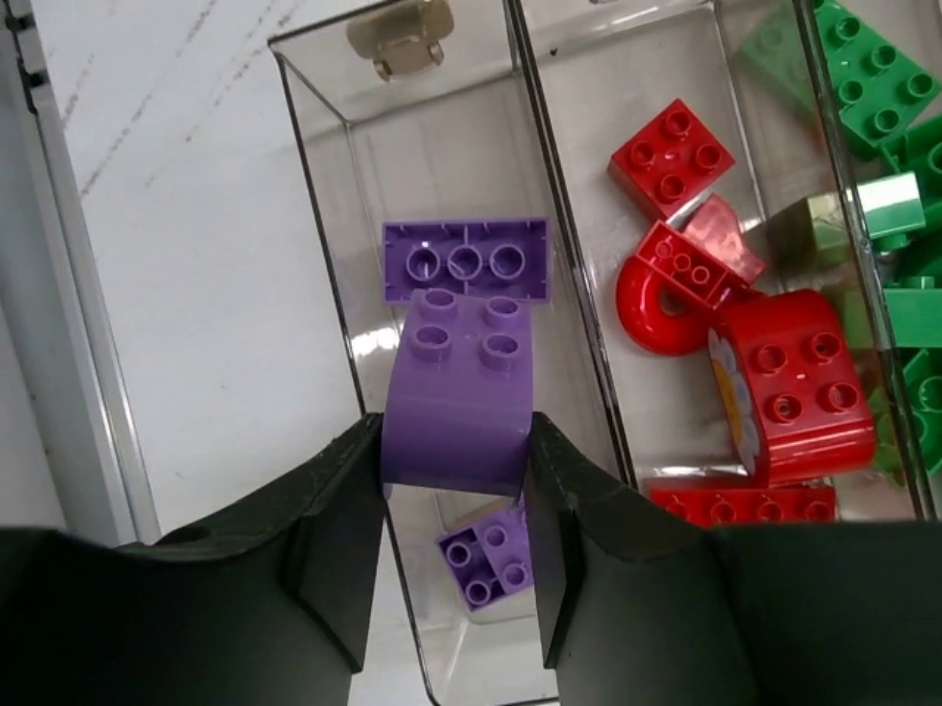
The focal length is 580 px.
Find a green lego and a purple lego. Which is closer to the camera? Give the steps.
Green lego: pixel (914, 150), depth ≈ 19.3 cm
Purple lego: pixel (459, 403), depth ≈ 12.4 cm
Depths: 12.4 < 19.3
Closer to the camera: purple lego
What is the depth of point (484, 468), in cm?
12.7
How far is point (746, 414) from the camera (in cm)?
18.8
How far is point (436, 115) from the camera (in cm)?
23.8
